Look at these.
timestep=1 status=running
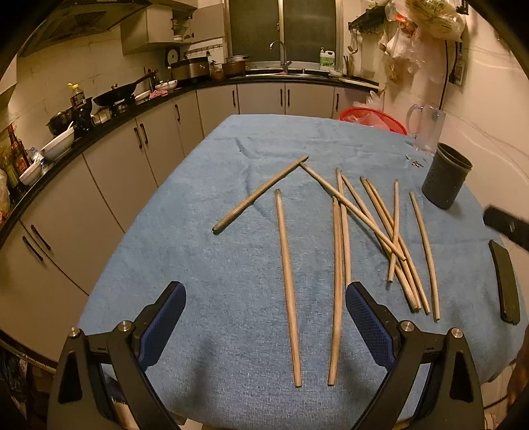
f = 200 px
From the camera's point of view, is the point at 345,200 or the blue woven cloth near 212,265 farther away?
The point at 345,200
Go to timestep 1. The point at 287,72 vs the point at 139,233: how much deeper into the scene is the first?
1213 millimeters
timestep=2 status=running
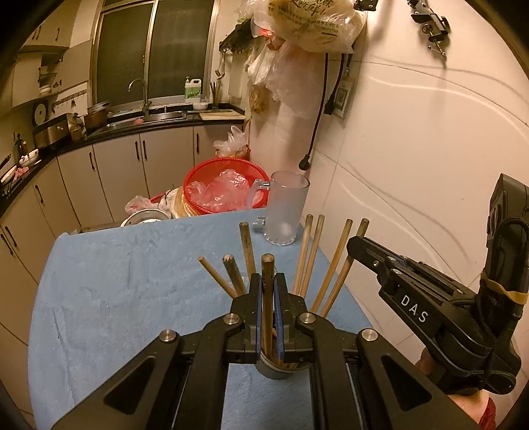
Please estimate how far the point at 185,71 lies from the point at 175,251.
1775 millimeters
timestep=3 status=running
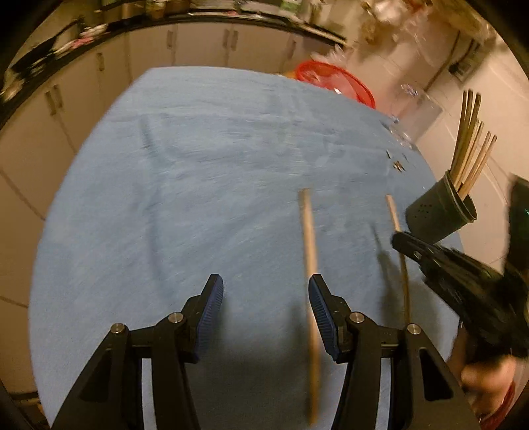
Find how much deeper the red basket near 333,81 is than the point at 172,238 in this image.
354 millimeters
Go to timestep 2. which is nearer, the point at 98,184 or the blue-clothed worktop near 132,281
The blue-clothed worktop near 132,281
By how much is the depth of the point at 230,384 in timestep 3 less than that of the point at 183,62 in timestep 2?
1129 millimeters
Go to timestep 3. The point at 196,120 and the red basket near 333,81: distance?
545 millimeters
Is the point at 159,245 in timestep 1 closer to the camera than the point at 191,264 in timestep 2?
Yes
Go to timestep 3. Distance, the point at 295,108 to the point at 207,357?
367 millimeters
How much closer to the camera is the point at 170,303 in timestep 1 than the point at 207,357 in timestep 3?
42 millimeters
